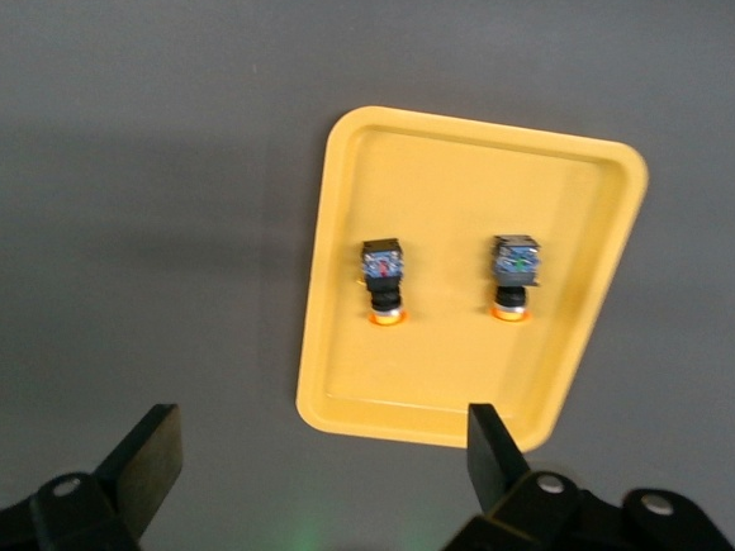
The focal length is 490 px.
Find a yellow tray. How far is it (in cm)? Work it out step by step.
Position in the image: (442, 184)
Edge pixels: (313, 263), (599, 305)
Apparent span = √((599 - 313)² + (305 - 263)²) = 289 px
True span ≈ 26.4 cm
Depth = focal length × true span / apparent span = 490 × 26.4 / 289 = 44.8 cm
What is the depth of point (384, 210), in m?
0.444
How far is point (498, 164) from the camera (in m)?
0.426
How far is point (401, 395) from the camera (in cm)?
52.5
